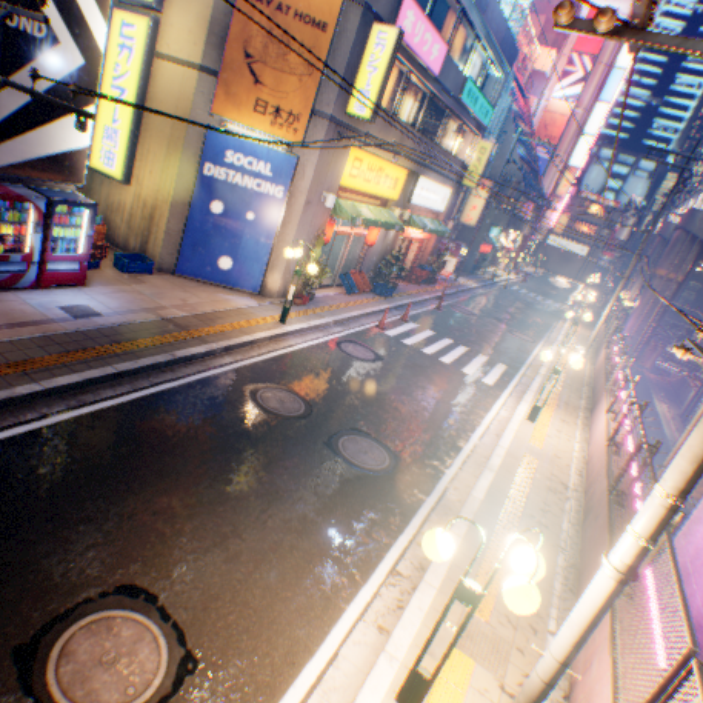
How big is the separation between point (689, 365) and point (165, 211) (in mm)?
39378

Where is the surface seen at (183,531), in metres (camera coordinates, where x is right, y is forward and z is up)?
(-2.18, 6.30, -2.32)

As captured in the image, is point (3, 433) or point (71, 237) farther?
point (71, 237)

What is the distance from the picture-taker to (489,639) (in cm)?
625

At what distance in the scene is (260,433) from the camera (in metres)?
9.00

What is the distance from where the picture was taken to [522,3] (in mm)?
25135

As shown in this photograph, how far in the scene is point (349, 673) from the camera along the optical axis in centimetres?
537

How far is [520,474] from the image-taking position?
10.6 metres

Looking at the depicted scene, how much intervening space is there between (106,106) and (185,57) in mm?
3045

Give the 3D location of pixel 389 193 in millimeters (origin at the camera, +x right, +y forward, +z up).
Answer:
(1541, 20452, 6595)

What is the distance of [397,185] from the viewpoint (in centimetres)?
2077

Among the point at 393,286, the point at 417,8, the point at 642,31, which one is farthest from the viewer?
the point at 393,286

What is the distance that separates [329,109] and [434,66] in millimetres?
6529

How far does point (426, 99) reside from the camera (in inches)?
817

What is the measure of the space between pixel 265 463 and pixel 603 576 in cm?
530

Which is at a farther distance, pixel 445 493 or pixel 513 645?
pixel 445 493

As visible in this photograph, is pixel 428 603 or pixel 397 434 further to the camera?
pixel 397 434

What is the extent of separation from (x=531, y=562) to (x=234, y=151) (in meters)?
12.9

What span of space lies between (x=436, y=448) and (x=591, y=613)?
21.4ft

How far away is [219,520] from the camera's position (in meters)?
6.69

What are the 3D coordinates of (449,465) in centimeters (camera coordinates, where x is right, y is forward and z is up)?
(201, 1039, -236)

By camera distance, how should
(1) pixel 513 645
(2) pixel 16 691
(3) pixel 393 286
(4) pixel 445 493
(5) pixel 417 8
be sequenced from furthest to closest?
(3) pixel 393 286 → (5) pixel 417 8 → (4) pixel 445 493 → (1) pixel 513 645 → (2) pixel 16 691

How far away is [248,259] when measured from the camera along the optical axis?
49.5 ft
